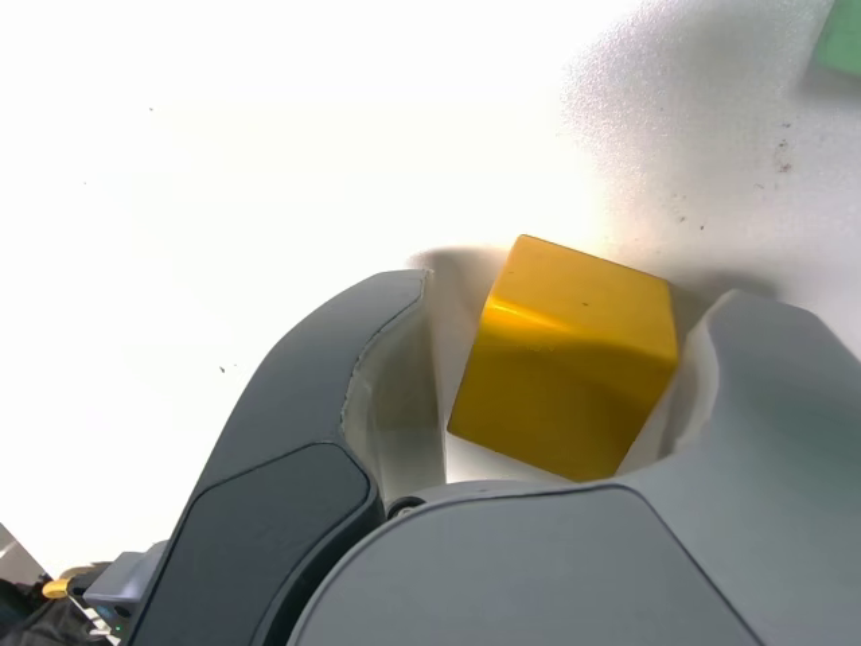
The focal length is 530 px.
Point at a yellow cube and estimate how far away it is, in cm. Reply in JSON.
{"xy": [572, 357], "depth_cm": 10.7}
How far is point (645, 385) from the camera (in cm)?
10.4
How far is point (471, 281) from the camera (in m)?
0.154
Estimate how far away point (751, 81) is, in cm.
11.0
